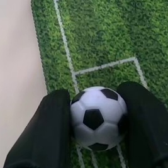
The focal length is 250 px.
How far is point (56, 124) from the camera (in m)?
0.07
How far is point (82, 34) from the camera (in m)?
0.12
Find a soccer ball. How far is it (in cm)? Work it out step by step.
Position in the image: (99, 117)
Edges: (97, 86), (100, 151)
Span in the image = sqrt((100 - 97)^2 + (151 - 86)^2) = 65 px
Physical span ≈ 2.2 cm
Distance = focal length * physical span / span in the image = 250 * 2.2 / 65 = 8.5 cm
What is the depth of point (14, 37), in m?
0.13
